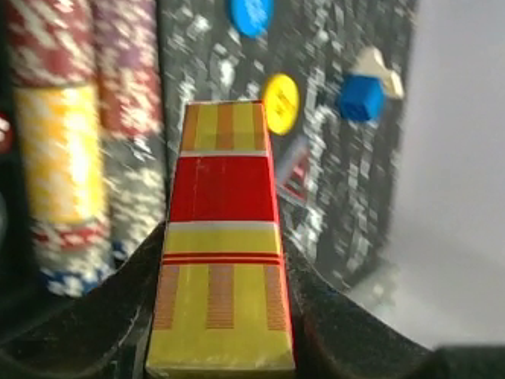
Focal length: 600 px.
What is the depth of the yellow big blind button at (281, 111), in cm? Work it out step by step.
Real size: about 5.4 cm
Edges: (281, 73), (281, 134)
Apparent size = 134 - 73 = 61 px
Depth = focal length * real size / apparent size = 600 * 5.4 / 61 = 53.1 cm
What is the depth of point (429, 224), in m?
0.842
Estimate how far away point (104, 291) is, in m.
0.099
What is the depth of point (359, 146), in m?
0.700
